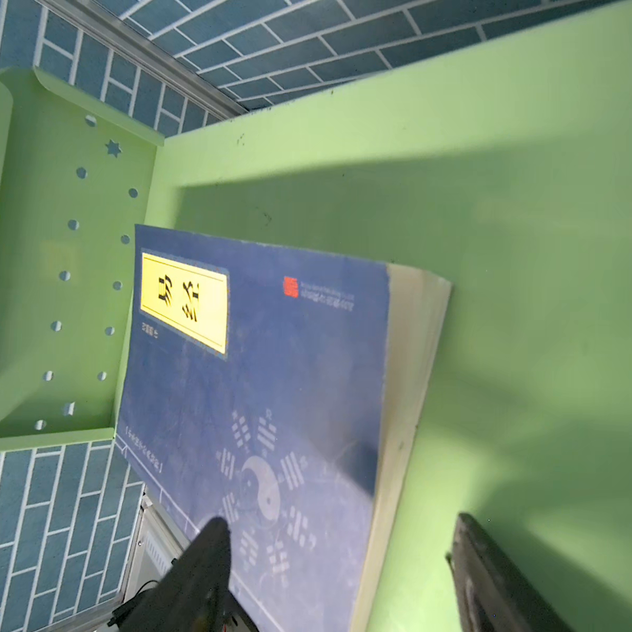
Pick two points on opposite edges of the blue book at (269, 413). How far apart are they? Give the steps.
Actual span ≈ 12.0 cm
Opposite edges: (241, 603), (294, 250)
Apparent span = √((294 − 241)² + (603 − 250)²) = 357 px
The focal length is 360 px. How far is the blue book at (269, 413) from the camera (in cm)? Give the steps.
Distance from the camera = focal length × actual span ÷ apparent span = 360 × 12.0 ÷ 357 = 12.1 cm
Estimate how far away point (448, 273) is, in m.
0.11
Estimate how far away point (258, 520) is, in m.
0.13
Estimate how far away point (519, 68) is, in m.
0.10
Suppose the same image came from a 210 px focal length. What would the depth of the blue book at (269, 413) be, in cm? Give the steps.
Distance from the camera = focal length × actual span ÷ apparent span = 210 × 12.0 ÷ 357 = 7.1 cm
